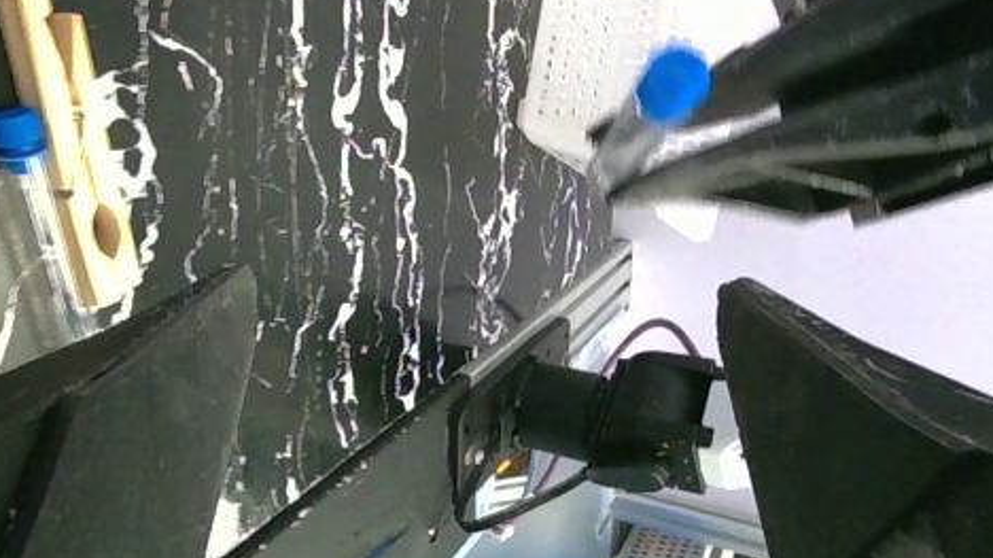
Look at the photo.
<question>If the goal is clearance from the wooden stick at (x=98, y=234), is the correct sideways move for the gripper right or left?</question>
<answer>Right.</answer>
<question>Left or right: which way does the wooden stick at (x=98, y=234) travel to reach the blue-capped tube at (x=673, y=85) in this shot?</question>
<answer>Right.</answer>
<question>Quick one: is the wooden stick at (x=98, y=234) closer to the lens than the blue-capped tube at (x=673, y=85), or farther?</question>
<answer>Farther.</answer>
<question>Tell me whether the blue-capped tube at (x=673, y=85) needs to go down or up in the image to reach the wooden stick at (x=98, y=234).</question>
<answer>Down.</answer>
